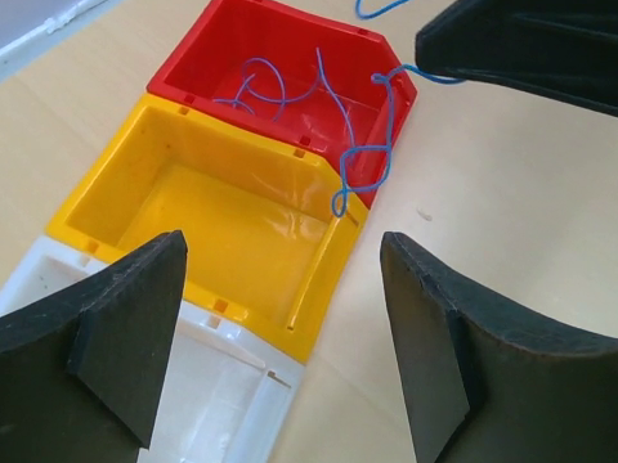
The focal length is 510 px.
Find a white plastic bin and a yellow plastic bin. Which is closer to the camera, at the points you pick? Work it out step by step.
White plastic bin: at (231, 385), depth ≈ 34.4 cm
Yellow plastic bin: at (249, 197), depth ≈ 40.7 cm
Comparison: 34.4 < 40.7
Closer: white plastic bin
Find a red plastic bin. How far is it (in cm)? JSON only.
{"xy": [242, 25], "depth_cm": 42.3}
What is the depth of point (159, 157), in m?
0.40
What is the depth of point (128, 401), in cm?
10.2
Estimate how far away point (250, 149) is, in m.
0.35
